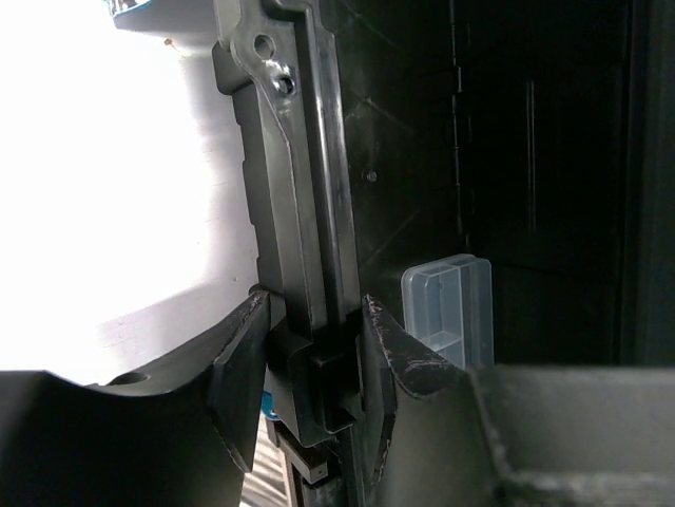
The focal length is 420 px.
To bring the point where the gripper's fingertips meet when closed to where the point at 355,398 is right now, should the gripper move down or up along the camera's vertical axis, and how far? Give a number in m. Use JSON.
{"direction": "down", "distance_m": 0.030}

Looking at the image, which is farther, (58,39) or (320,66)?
(58,39)

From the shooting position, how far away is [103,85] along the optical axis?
0.569 feet

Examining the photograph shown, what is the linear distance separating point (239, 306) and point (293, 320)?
1.8cm

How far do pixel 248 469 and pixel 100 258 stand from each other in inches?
4.79

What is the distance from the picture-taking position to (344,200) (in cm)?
12.6

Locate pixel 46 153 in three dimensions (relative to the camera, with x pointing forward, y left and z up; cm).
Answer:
(16.5, 11.4, 4.2)

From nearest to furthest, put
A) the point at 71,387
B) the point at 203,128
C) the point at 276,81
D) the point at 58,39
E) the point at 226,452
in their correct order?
1. the point at 71,387
2. the point at 226,452
3. the point at 276,81
4. the point at 58,39
5. the point at 203,128

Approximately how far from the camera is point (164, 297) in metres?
0.20

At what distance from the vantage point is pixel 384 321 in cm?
11.2

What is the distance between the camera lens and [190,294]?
8.01 inches

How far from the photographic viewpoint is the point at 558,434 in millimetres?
30

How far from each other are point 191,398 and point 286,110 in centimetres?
8.3

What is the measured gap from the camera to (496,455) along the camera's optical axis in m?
0.03

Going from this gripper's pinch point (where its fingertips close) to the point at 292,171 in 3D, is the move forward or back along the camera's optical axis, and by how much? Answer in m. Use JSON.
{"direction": "back", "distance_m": 0.030}

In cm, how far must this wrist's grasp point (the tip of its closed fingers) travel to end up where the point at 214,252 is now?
8.0

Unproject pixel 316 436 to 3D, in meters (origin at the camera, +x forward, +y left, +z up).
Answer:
(0.135, 0.004, -0.058)

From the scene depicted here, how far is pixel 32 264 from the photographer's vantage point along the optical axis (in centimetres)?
16.7

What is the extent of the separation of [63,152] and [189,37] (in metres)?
0.08

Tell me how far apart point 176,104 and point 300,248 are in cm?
11.3

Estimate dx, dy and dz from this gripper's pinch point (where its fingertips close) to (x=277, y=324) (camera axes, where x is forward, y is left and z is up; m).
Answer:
(-0.009, 0.012, -0.006)

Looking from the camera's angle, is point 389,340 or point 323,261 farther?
point 323,261

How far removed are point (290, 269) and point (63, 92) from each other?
0.12 metres

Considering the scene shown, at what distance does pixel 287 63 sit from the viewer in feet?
0.38

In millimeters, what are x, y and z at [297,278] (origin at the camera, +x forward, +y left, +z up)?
(128, 10, -6)

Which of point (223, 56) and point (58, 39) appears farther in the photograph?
point (58, 39)

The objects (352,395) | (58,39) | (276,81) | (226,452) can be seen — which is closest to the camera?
(226,452)
